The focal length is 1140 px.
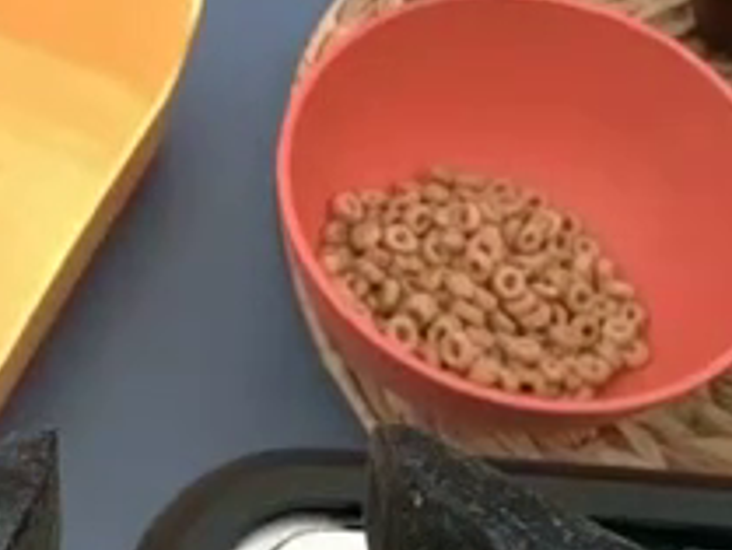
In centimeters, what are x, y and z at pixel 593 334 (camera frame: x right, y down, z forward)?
(6.9, 1.9, 38.2)

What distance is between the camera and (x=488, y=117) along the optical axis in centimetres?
41.1

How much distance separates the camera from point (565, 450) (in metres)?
0.372

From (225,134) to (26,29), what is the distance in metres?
0.091

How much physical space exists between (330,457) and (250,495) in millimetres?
16

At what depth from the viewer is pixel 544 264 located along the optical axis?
393mm

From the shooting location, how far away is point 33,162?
16.49 inches

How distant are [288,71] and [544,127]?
109 millimetres

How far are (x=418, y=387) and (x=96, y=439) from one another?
0.386 ft

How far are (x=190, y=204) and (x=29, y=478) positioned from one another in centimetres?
34.2

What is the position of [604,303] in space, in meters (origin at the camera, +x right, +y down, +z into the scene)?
(0.074, 0.009, 0.392)

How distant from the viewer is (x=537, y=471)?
205 millimetres

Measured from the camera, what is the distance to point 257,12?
1.561 feet

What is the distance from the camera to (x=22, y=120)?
429mm

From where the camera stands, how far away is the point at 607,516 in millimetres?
196

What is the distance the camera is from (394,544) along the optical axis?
0.335ft

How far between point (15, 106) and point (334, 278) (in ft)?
0.509

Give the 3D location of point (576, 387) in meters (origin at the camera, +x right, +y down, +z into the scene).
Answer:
(0.062, 0.035, 0.371)
